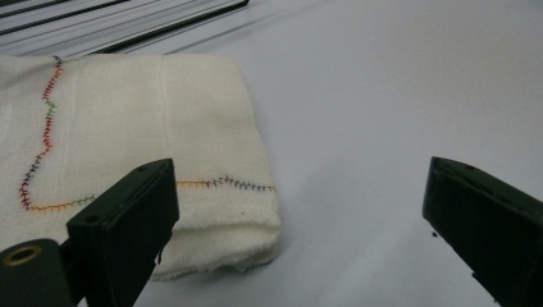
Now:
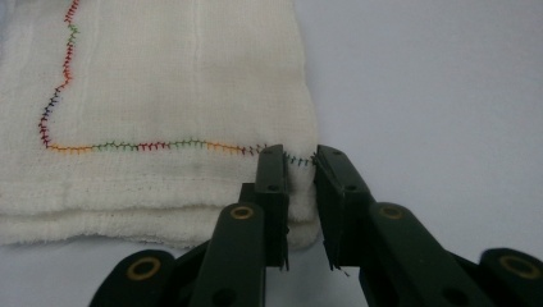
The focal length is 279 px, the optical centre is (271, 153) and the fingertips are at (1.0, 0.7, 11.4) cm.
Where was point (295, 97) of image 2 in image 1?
[248, 138]
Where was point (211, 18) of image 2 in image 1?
[174, 86]
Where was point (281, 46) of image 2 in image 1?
[234, 103]
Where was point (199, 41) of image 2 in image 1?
[166, 104]
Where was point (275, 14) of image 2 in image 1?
[227, 79]
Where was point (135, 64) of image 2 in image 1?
[111, 129]
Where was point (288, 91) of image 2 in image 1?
[243, 134]
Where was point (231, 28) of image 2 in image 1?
[191, 93]
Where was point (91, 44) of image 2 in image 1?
[69, 115]
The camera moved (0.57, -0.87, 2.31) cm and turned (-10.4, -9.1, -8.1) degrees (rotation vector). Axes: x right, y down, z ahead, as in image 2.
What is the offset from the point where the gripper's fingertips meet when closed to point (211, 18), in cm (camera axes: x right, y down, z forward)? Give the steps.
Match in image 1: (174, 86)
Lens distortion: small
Without the rotation = (174, 86) rotated by (10.4, 9.1, 8.1) degrees = (231, 23)
Disparity in x = 231 - 211 = 20 px
Pixels from centre = 231 - 271 = -40 px
Depth = (focal length * move right - pixels from centre * move ahead) / disparity = (279 * 0.57 - (-40) * 2.31) / 20 = (159.03 - (-92.4)) / 20 = 251.43 / 20 = 12.6 cm
Right of the camera = (x - centre x) * depth / focal length = (211 - 271) * 12.6 / 279 = -2.7 cm
Down from the camera = (y - centre y) * depth / focal length = (18 - 153) * 12.6 / 279 = -6.1 cm
From the fingertips = (right, down, depth) - fingertips = (-2.7, -6.1, 12.6) - (1.0, 0.7, 11.4) = (-3.7, -6.8, 1.2) cm
Between the fingers? no
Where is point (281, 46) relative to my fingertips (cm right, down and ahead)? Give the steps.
Match in image 1: (234, 103)
Lens distortion: small
Without the rotation = (234, 103) rotated by (10.4, 9.1, 8.1) degrees = (289, 47)
Disparity in x = 289 - 281 = 8 px, too small to triangulate
Depth: about 12.2 cm
Right of the camera = (x - centre x) * depth / focal length = (281 - 271) * 12.2 / 279 = 0.4 cm
Down from the camera = (y - centre y) * depth / focal length = (46 - 153) * 12.2 / 279 = -4.7 cm
From the fingertips = (right, down, depth) - fingertips = (0.4, -4.7, 12.2) - (1.0, 0.7, 11.4) = (-0.6, -5.4, 0.8) cm
Between the fingers? no
